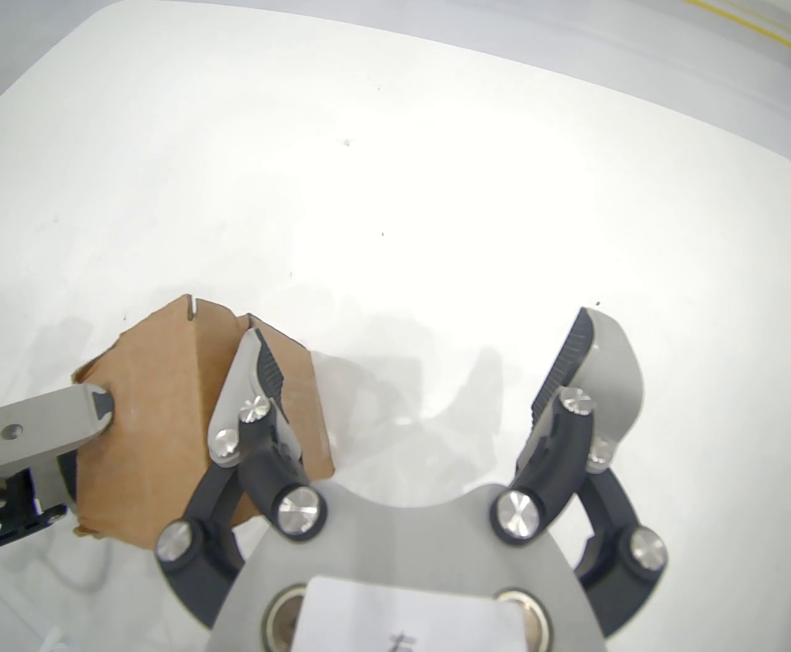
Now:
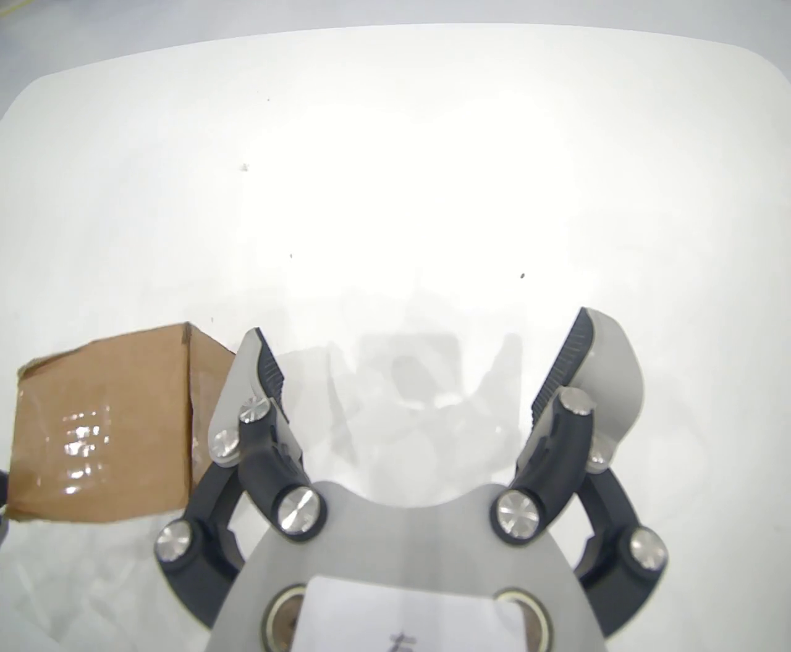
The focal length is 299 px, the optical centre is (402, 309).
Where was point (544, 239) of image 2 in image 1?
[621, 277]
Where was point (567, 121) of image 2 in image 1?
[648, 182]
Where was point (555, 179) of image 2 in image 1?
[634, 228]
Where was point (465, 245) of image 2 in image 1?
[551, 264]
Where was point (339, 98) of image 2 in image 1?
[448, 107]
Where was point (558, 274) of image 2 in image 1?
[630, 309]
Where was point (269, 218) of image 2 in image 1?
[366, 195]
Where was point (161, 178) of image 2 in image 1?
[256, 128]
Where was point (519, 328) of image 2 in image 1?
hidden
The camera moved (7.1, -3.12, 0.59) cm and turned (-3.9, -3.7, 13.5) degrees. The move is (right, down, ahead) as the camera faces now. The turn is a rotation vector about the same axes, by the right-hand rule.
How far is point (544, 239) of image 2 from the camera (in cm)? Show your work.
Match in image 1: (621, 277)
Lens distortion: small
Without the rotation = (621, 277) rotated by (3.9, 3.7, -13.5) degrees = (639, 198)
Disparity in x = 639 - 544 = 95 px
Pixels from centre = 639 - 402 = 237 px
Depth = (focal length * move right - pixels from centre * move ahead) / disparity = (299 * 7.1 - 237 * 0.59) / 95 = (2122.9 - 139.83) / 95 = 1983.07 / 95 = 20.9 cm
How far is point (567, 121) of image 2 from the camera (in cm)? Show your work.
Match in image 1: (648, 182)
Lens distortion: small
Without the rotation = (648, 182) rotated by (3.9, 3.7, -13.5) degrees = (650, 87)
Disparity in x = 650 - 567 = 83 px
Pixels from centre = 650 - 402 = 248 px
Depth = (focal length * move right - pixels from centre * move ahead) / disparity = (299 * 7.1 - 248 * 0.59) / 83 = (2122.9 - 146.32) / 83 = 1976.58 / 83 = 23.8 cm
